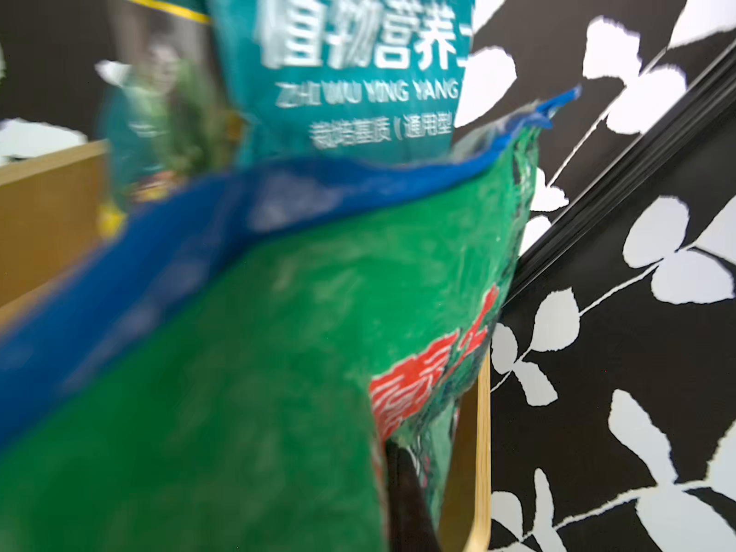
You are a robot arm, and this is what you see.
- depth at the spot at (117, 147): 0.161 metres.
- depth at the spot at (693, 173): 0.354 metres.
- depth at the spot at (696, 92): 0.348 metres.
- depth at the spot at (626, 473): 0.343 metres.
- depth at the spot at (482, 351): 0.125 metres.
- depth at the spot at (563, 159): 0.402 metres.
